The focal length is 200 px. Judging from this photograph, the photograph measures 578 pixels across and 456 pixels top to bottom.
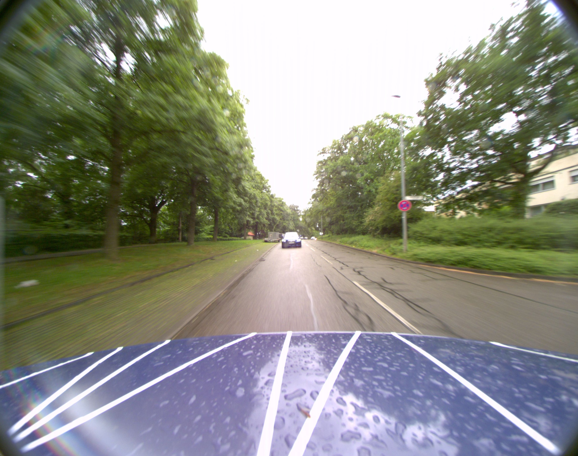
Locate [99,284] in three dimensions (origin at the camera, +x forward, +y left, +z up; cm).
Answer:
(550, 516, -148)

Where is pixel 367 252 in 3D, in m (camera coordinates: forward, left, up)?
(14.25, -5.44, -1.53)

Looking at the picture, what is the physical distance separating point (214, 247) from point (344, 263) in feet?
36.0

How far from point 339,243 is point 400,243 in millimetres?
10181

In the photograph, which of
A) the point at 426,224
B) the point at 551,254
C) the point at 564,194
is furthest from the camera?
the point at 564,194

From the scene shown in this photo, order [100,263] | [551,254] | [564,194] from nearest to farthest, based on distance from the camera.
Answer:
[100,263]
[551,254]
[564,194]

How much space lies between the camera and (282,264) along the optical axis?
9.76 meters

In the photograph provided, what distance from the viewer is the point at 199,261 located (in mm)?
10020

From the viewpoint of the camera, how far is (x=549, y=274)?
642 centimetres

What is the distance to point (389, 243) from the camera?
14.3 metres

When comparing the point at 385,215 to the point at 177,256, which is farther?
the point at 385,215

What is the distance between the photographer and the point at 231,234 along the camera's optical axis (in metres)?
54.1

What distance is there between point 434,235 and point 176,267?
40.6 feet

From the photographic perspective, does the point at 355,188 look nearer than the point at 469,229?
No

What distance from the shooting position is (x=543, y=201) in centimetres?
2202

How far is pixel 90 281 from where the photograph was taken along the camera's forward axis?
5466 mm

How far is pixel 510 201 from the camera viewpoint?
421 inches

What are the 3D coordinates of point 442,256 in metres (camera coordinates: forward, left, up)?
(8.39, -6.31, -1.09)

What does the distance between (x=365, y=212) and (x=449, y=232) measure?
47.6 feet

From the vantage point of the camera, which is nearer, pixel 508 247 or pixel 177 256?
pixel 508 247

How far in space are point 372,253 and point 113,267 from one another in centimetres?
1308

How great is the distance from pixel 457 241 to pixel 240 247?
50.7 feet

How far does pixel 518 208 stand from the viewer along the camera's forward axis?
10368mm
